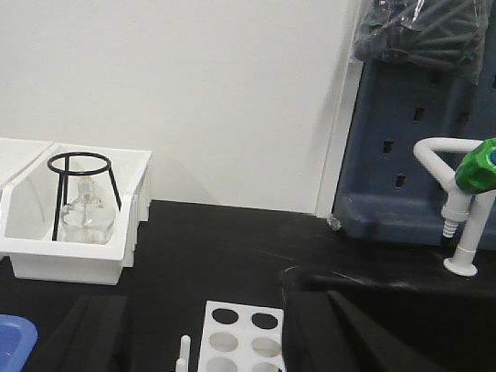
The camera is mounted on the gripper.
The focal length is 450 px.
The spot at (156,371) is 0.0 centimeters above the table.
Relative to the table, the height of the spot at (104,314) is 27.7 centimeters.
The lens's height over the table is 34.5 centimeters.
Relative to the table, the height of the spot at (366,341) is 28.6 centimeters.
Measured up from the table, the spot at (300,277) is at 0.0 centimeters.
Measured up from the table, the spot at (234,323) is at 9.7 centimeters.
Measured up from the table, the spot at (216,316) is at 9.6 centimeters.
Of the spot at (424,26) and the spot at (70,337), the spot at (70,337) is lower.
